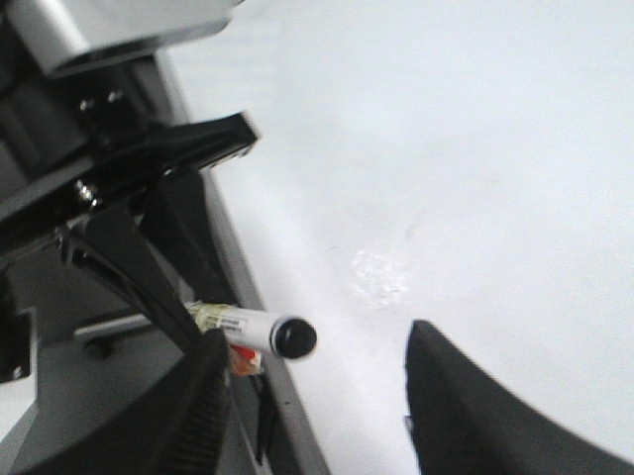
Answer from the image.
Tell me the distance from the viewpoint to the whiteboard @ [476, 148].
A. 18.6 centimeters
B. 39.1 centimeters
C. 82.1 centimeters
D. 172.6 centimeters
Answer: B
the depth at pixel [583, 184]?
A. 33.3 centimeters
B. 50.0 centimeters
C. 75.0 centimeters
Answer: A
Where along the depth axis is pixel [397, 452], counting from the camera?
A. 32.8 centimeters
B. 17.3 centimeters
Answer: A
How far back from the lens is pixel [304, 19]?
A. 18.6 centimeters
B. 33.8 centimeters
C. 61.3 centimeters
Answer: C
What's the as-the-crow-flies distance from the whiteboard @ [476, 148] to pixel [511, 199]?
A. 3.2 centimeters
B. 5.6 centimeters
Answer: B
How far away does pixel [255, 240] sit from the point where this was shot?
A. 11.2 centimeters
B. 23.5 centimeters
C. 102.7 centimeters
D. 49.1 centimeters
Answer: D
